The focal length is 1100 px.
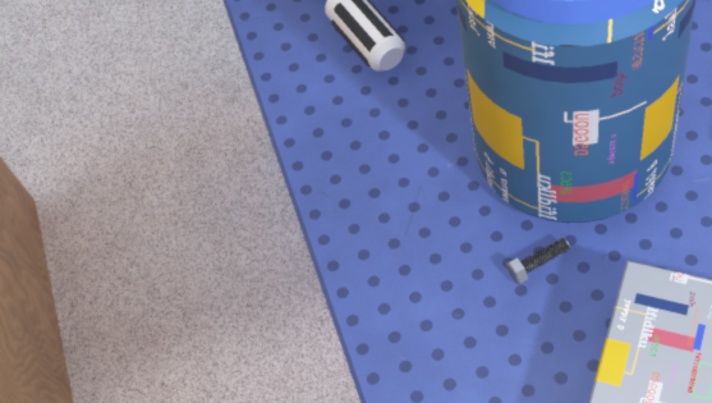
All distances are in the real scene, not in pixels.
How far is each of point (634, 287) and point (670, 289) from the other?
13 millimetres

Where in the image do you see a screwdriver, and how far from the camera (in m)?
(353, 14), 0.503 m

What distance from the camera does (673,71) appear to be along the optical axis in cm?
38.2

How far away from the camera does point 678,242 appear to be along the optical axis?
43.7cm

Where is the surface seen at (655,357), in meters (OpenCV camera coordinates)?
(0.106, 0.055, 0.385)

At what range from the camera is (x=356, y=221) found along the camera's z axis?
467 mm

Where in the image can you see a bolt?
(536, 260)

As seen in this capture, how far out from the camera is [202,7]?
1.590 metres

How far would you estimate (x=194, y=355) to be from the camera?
130.0 cm

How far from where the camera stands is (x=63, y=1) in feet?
5.378

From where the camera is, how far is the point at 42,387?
1202mm

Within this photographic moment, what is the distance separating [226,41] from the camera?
5.080 ft

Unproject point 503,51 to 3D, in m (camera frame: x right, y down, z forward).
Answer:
(0.049, -0.050, 0.367)
